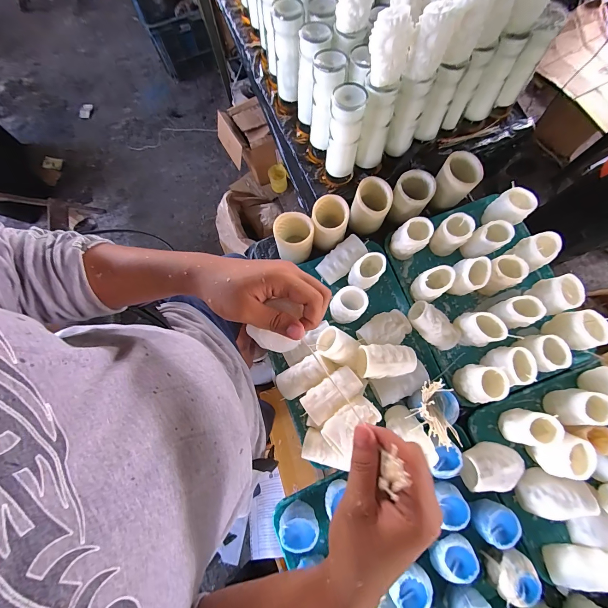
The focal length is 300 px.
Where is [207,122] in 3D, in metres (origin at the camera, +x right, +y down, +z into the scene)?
(-0.504, -0.943, 1.578)

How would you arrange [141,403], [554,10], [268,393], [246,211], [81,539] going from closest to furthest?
[81,539] < [141,403] < [554,10] < [268,393] < [246,211]

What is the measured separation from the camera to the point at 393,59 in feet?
1.69

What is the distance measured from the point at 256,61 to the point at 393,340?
84.1 centimetres

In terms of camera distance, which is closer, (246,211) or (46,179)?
(246,211)

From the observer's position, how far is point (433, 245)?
2.263 ft

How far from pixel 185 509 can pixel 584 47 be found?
7.925 feet

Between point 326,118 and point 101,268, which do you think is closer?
point 101,268

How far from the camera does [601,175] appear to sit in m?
0.94

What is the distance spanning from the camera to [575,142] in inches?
59.35

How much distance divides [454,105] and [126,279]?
77.9cm

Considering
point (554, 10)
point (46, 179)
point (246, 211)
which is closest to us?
point (554, 10)

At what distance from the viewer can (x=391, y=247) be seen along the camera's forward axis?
0.71m

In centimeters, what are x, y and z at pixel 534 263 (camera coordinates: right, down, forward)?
(50.3, -8.6, 65.6)

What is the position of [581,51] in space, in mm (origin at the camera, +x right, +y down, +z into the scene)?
(1368, -1242, 1506)

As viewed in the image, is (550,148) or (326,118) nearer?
(326,118)

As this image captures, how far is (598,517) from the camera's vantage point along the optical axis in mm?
545

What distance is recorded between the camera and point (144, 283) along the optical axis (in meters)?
0.33

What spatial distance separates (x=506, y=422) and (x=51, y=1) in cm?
280.4

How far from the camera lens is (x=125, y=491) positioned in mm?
222

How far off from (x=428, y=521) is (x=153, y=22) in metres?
2.01

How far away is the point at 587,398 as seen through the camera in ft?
1.85

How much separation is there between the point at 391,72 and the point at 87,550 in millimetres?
720
